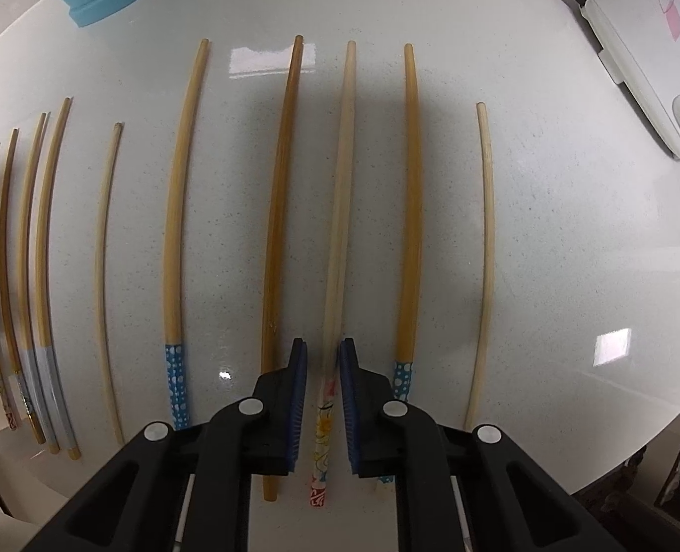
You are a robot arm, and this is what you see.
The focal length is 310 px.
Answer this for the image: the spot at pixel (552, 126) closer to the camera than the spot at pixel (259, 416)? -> No
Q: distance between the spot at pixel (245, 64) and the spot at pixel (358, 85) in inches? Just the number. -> 2.1
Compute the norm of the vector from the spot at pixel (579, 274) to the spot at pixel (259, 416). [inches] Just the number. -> 6.2
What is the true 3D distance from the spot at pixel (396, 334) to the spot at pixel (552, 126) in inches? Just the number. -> 5.4
